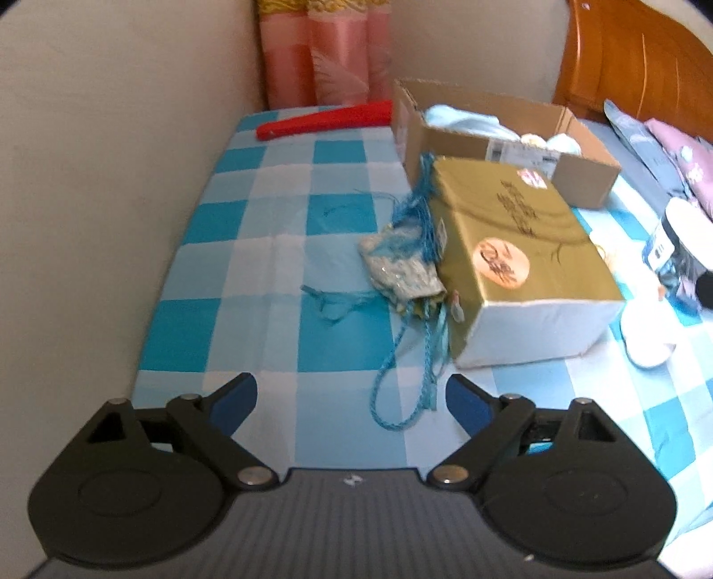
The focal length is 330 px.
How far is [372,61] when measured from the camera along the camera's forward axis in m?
0.49

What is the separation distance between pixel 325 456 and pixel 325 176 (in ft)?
0.81

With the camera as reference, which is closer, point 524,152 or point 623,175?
point 524,152

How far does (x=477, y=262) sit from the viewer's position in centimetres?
14.8

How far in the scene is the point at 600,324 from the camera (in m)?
0.15

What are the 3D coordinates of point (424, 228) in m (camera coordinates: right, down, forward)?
(0.049, -0.049, 0.220)

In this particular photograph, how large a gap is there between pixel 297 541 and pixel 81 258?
0.17m

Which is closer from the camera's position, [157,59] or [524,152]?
[157,59]

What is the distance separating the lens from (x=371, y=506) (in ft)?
0.17

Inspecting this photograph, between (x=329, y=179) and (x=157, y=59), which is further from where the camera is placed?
(x=329, y=179)

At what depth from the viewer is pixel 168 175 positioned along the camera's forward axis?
229 millimetres

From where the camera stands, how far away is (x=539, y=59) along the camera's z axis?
823 millimetres

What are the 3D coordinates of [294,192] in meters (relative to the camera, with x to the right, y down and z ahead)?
(-0.051, -0.097, 0.287)

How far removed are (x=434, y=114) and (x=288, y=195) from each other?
0.18 m

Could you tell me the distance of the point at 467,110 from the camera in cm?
32.7

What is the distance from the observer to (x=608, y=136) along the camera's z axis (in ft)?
2.43

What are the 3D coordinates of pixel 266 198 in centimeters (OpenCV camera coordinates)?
(-7.6, -9.1, 28.2)

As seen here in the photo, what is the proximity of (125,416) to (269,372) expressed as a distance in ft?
0.36

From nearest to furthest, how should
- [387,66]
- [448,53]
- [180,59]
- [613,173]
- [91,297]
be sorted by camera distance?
1. [91,297]
2. [180,59]
3. [613,173]
4. [387,66]
5. [448,53]

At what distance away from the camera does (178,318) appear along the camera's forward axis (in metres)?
0.20

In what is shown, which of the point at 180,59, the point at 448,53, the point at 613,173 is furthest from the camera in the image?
the point at 448,53

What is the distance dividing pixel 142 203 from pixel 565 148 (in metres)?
0.40

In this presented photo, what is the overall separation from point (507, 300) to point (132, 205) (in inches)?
8.99
